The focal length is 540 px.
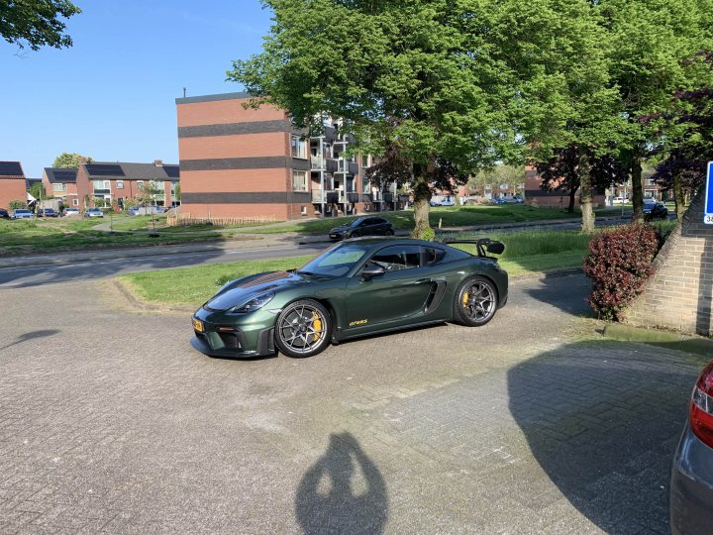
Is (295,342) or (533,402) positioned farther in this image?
(295,342)

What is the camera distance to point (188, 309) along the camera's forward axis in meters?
9.52

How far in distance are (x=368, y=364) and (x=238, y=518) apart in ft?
10.4

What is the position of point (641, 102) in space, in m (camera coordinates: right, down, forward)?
(11.81, -6.84, 22.38)

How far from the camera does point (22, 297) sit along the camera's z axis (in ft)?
38.8

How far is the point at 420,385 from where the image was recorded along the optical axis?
537 centimetres

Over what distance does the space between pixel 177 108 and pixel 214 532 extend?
54.6 m

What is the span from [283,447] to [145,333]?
4691mm

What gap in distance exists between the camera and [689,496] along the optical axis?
7.09ft

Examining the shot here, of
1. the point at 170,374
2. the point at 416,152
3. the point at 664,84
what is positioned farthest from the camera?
the point at 664,84

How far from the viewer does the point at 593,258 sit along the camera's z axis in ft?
24.7

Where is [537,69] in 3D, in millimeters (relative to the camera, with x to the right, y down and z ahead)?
(5461, -5969, 16297)

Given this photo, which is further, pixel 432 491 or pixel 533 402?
pixel 533 402

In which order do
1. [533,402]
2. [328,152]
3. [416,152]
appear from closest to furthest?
[533,402]
[416,152]
[328,152]

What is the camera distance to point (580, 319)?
8.03m

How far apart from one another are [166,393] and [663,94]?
2229cm

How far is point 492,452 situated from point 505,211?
5423 centimetres

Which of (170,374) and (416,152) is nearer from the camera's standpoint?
(170,374)

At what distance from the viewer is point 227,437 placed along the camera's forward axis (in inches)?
168

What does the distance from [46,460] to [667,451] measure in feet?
14.5

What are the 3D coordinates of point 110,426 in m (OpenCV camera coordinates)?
(-2.05, 1.32, 4.50)

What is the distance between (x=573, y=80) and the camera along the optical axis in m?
19.1

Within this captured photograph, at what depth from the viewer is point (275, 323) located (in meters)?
6.18
